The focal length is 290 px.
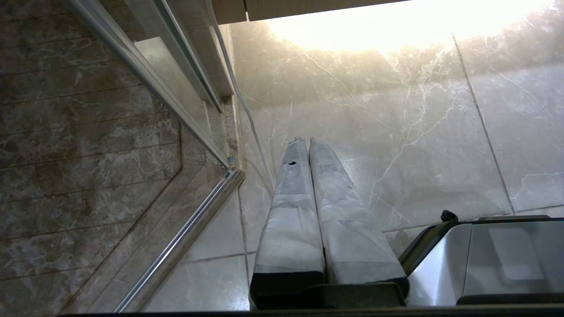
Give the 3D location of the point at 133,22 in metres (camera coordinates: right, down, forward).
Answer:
(-0.115, -0.109, 0.223)

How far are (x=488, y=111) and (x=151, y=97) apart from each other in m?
0.65

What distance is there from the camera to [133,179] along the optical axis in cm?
52.3

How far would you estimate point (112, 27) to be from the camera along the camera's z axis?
0.18 meters

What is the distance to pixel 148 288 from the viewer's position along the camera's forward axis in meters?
0.47

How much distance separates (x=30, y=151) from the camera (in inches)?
21.20

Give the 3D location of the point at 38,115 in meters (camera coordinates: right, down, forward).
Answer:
(-0.473, -0.091, 0.558)

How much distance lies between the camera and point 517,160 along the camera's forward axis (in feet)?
1.78

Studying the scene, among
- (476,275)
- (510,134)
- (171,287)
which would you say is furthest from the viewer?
(510,134)

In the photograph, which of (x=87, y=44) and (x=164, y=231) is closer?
(x=164, y=231)

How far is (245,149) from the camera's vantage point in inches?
21.82

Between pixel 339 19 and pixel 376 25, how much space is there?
0.262 ft

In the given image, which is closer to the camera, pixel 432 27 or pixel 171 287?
pixel 171 287

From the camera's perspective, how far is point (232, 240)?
511 millimetres

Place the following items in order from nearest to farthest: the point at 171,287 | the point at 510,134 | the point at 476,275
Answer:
the point at 476,275
the point at 171,287
the point at 510,134

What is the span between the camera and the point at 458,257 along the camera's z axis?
308mm

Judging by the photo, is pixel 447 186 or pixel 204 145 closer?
pixel 204 145

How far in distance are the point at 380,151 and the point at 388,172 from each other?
0.04m

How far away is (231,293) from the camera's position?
1.600 ft

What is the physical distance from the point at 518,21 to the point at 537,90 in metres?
0.16

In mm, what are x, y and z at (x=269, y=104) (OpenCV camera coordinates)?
(-24, -115, 576)

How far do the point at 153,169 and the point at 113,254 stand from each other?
158 mm

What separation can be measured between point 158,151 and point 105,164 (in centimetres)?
9.9
